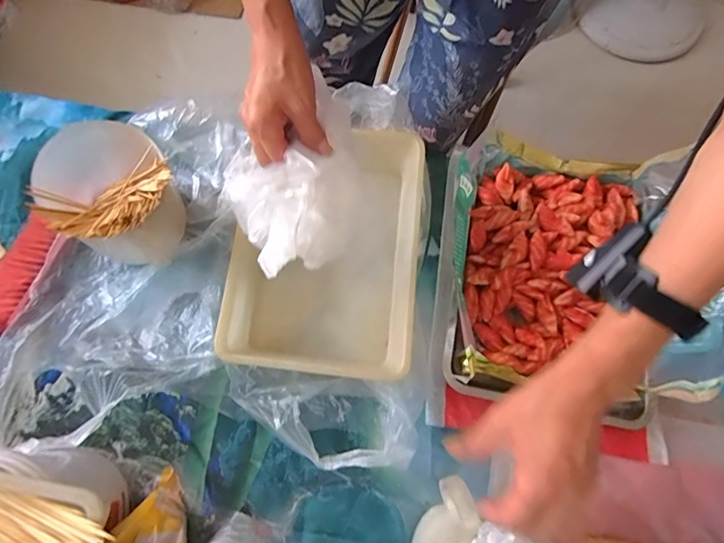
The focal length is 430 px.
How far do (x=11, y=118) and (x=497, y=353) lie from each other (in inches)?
37.09

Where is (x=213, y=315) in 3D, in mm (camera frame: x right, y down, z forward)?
(-222, 66, 622)

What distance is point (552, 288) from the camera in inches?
25.18

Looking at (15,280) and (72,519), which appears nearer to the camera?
(72,519)

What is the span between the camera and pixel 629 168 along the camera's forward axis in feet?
2.294

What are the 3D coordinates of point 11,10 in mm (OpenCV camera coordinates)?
(-1111, -825, 1282)

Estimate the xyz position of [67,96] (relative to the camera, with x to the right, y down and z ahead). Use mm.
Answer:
(-966, -573, 1338)

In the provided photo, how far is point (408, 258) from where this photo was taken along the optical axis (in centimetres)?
62.7

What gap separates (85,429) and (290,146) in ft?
1.598

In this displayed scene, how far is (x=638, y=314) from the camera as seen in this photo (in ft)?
1.029

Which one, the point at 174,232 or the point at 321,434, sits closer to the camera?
the point at 321,434

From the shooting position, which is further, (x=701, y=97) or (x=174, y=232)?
(x=701, y=97)

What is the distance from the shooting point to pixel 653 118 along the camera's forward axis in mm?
1479

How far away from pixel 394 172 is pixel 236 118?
292 millimetres

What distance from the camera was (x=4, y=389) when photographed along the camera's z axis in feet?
1.838

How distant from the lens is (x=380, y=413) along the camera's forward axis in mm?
628

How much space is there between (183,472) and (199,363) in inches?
6.06

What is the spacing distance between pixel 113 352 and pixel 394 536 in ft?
1.575

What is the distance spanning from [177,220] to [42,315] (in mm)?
246

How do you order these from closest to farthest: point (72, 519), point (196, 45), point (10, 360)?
point (72, 519)
point (10, 360)
point (196, 45)

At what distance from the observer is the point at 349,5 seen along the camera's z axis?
58.0 centimetres

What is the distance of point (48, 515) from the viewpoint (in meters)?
0.352

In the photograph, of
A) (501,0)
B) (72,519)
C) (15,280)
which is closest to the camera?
(72,519)
